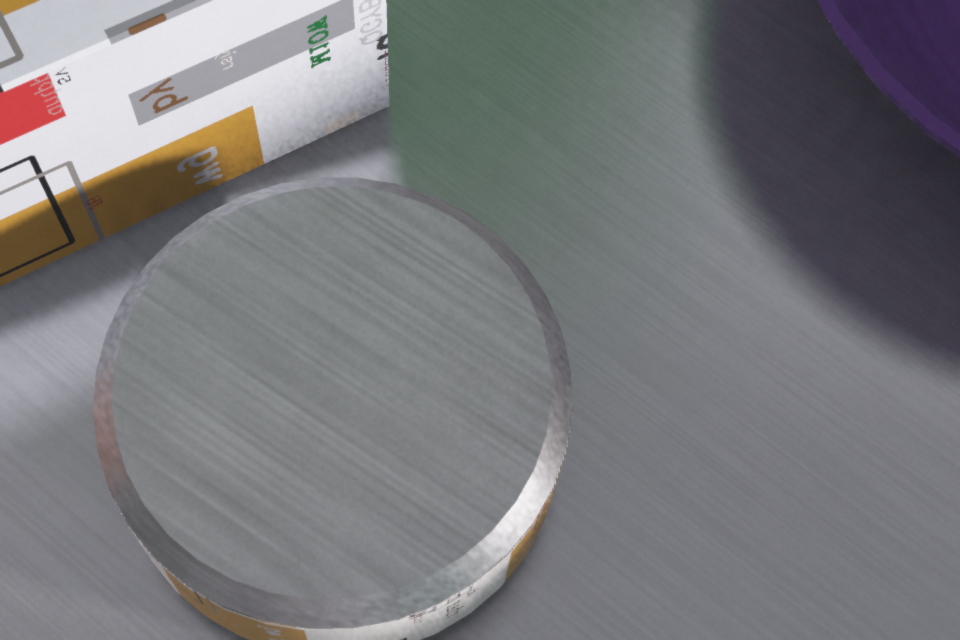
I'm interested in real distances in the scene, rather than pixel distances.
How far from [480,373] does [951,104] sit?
0.124 m

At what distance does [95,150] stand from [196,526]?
2.98 inches

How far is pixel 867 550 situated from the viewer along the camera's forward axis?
11.84 inches

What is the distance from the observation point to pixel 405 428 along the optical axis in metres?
0.270

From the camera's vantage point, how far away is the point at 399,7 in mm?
343

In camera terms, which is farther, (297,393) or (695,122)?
(695,122)

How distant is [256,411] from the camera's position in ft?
0.886

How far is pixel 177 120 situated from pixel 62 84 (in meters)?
0.032

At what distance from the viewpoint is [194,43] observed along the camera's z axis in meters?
0.276

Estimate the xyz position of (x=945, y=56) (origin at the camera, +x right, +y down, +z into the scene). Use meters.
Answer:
(0.102, -0.057, 0.339)

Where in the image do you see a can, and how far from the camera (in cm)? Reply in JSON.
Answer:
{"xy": [334, 412], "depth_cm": 27.0}

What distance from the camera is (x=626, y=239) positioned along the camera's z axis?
324mm

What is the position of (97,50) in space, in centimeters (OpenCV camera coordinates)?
(-6.5, -4.6, 26.3)

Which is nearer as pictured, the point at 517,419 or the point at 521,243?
the point at 517,419

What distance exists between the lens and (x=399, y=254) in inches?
11.11

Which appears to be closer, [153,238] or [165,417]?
[165,417]

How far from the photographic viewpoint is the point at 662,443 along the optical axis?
0.307 meters

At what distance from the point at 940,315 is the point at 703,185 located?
0.183 feet
